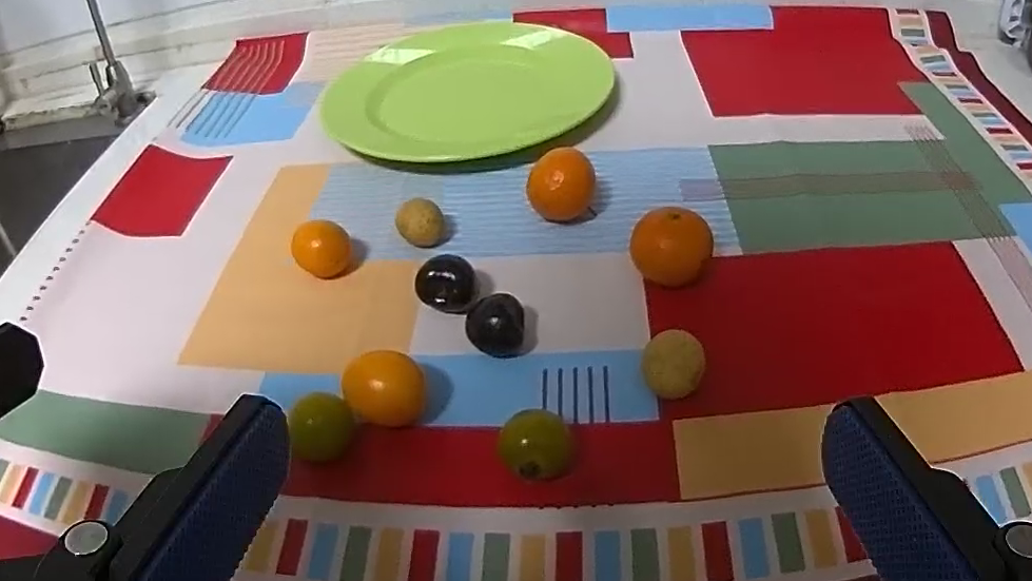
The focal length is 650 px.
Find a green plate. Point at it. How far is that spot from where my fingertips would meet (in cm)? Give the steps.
Where the fingertips would meet: pixel (561, 385), depth: about 12.9 cm
Green plate: pixel (470, 93), depth: about 49.0 cm
Forward = object depth - fingertip depth = 49.0 - 12.9 = 36.1 cm
Right of the fingertips: about -6.6 cm
Down from the fingertips: about -12.3 cm
Distance = sqrt(forward^2 + right^2 + down^2) = sqrt(36.1^2 + (-6.6)^2 + (-12.3)^2) = 38.7 cm
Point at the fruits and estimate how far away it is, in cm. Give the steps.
Position in the image: (494, 315)
Edges: (497, 293), (497, 357)
Size in pixels = 357 - 293 = 64 px
True size: about 2.9 cm
Distance from the camera = focal length * true size / size in pixels = 650 * 2.9 / 64 = 29.5 cm
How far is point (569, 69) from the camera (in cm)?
49.5
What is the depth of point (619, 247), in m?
0.347
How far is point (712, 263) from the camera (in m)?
0.332
